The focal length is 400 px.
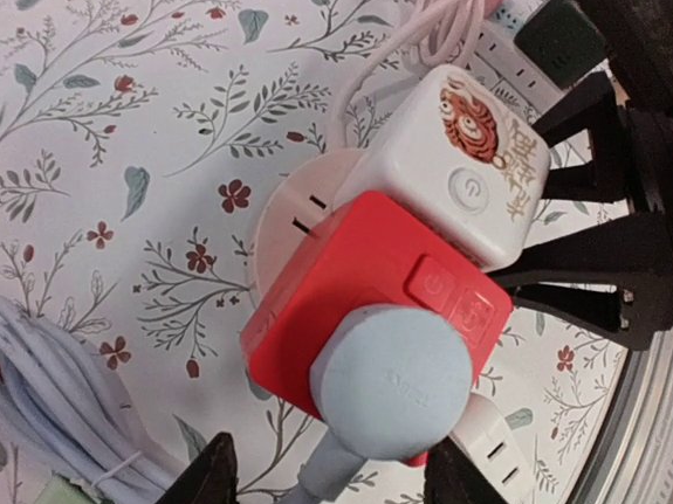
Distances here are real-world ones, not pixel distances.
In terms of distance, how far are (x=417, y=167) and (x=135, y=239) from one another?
0.131 meters

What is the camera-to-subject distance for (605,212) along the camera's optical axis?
0.282m

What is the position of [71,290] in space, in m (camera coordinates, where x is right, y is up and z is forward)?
(-0.120, -0.018, 0.154)

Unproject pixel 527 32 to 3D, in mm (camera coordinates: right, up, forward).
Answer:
(141, 161, 240)

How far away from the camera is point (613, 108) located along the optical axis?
0.418ft

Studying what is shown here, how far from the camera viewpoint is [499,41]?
0.261m

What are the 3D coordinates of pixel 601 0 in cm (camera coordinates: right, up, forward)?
(5.8, 5.5, 6.2)

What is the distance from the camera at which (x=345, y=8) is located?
248mm

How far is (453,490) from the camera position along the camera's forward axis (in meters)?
0.072

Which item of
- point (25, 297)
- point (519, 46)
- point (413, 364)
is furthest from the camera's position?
point (519, 46)

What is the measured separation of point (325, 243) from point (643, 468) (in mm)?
343

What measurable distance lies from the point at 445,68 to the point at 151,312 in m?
0.155

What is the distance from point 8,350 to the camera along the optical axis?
0.416 feet

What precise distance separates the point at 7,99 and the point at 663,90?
285 millimetres

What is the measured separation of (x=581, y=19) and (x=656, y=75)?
19.9 cm

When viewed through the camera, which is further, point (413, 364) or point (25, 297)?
point (25, 297)

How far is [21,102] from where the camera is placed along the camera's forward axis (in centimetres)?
16.4

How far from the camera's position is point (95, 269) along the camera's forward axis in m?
0.160

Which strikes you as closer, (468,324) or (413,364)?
(413,364)

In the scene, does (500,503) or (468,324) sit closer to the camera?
(500,503)

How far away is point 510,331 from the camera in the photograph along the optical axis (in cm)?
22.0

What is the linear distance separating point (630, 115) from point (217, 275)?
187 millimetres

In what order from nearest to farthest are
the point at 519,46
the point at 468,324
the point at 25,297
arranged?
the point at 468,324, the point at 25,297, the point at 519,46
